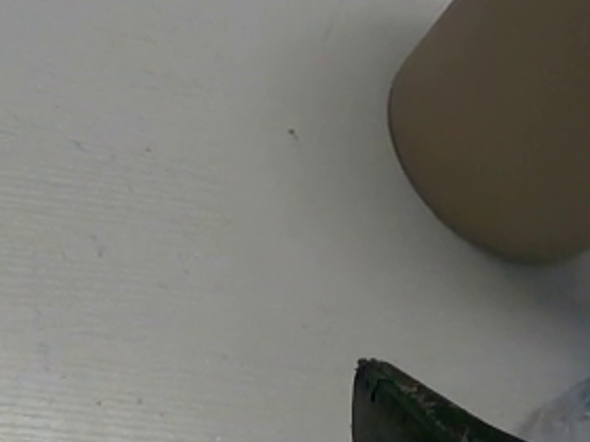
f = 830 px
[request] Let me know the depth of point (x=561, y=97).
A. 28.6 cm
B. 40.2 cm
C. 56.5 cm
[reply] B. 40.2 cm
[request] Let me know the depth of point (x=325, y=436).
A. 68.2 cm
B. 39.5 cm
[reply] B. 39.5 cm
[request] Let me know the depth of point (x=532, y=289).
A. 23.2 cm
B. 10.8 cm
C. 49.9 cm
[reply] C. 49.9 cm
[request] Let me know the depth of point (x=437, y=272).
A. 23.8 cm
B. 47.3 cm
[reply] B. 47.3 cm
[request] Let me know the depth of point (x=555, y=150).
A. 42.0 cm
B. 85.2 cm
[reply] A. 42.0 cm
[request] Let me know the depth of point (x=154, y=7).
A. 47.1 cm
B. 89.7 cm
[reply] A. 47.1 cm
